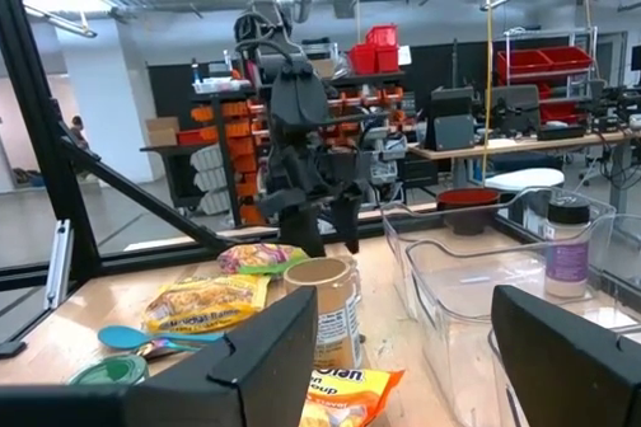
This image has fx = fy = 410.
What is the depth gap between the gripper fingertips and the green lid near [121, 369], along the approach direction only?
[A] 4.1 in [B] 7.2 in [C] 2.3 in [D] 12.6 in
A
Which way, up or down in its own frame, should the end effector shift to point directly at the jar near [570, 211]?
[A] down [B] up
A
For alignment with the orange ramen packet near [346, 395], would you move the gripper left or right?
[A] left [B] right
A
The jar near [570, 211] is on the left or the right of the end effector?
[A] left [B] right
B
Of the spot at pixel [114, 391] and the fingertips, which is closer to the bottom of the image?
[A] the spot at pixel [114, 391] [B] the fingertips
A
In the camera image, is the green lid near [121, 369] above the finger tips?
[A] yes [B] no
B
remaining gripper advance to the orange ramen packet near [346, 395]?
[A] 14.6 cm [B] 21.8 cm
A
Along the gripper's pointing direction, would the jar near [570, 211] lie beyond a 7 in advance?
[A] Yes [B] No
A
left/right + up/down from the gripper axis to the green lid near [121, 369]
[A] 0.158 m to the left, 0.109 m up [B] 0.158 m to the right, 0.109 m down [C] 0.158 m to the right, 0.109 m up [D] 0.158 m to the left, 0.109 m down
D
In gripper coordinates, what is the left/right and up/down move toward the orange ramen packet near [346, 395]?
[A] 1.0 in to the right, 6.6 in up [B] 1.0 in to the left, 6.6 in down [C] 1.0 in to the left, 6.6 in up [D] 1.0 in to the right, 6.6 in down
B
